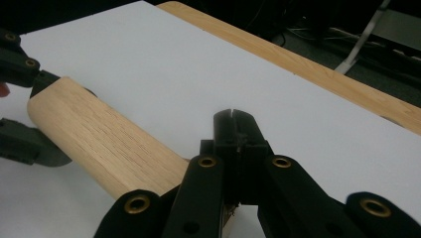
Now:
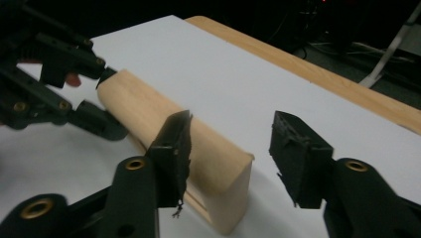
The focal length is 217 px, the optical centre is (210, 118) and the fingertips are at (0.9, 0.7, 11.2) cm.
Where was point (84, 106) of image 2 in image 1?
[3, 127]
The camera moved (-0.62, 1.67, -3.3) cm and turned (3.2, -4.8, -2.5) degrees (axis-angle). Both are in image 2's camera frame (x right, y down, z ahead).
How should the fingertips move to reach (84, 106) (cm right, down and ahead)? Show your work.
Match in image 1: (3, 127)
Lens distortion: small
With the camera's turn undone = (3, 127) rotated by (-3.2, 4.8, 2.5) degrees = (34, 130)
Shift in x = 34 - 84 = -50 px
Pixels from centre = 34 - 210 = -176 px
Depth = (focal length * move right - pixels from centre * move ahead) / shift = (217 * (-0.62) - (-176) * (-3.3)) / (-50) = (-134.54 - 580.8) / (-50) = -715.34 / (-50) = 14.3 cm
Right of the camera = (x - centre x) * depth / focal length = (84 - 210) * 14.3 / 217 = -8.3 cm
Down from the camera = (y - centre y) * depth / focal length = (106 - 118) * 14.3 / 217 = -0.8 cm
From the fingertips = (right, down, depth) - fingertips = (-8.3, -0.8, 14.3) - (0.9, 0.7, 11.2) = (-9.2, -1.5, 3.1) cm
Is that point where the fingertips would close? no
